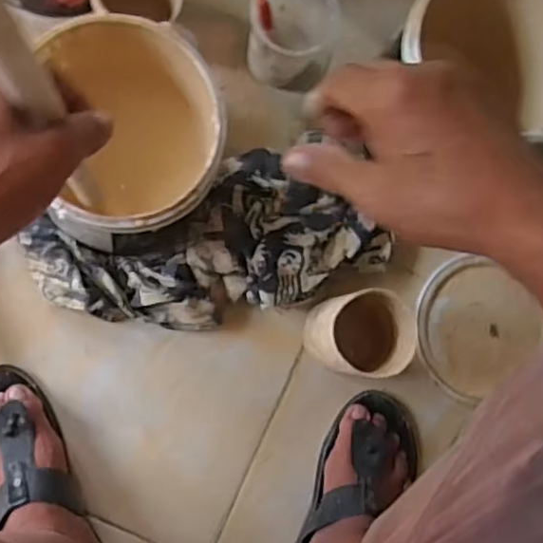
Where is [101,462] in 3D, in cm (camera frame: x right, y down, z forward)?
(-18.1, 20.3, 66.3)

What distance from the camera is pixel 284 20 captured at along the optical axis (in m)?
0.716

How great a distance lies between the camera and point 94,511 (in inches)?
25.76

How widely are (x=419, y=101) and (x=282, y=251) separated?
1.270 feet

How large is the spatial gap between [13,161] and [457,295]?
57.7 cm

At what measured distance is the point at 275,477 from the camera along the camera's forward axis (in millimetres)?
723

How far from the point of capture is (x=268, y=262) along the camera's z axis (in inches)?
26.28

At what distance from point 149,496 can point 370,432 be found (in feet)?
0.820

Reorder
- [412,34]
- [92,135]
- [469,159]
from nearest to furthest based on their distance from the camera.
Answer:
[469,159]
[92,135]
[412,34]

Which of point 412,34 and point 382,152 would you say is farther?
point 412,34

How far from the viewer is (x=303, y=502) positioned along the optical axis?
72.8 centimetres

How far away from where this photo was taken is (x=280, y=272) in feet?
2.233

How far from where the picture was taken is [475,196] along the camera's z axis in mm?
299

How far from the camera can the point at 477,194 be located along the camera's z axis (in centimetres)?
29.9

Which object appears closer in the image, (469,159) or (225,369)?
(469,159)

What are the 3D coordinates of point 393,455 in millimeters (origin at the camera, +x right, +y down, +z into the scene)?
(135, 205, 714)

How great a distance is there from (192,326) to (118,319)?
8.0 centimetres

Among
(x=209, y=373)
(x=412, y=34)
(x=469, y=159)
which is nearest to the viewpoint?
(x=469, y=159)

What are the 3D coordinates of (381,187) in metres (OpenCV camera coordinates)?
(0.053, -0.041, 0.320)

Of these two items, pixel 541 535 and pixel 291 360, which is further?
pixel 291 360

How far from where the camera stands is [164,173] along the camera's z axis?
2.060 ft

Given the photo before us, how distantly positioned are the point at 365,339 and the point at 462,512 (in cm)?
29.8

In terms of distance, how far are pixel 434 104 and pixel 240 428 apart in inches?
19.15
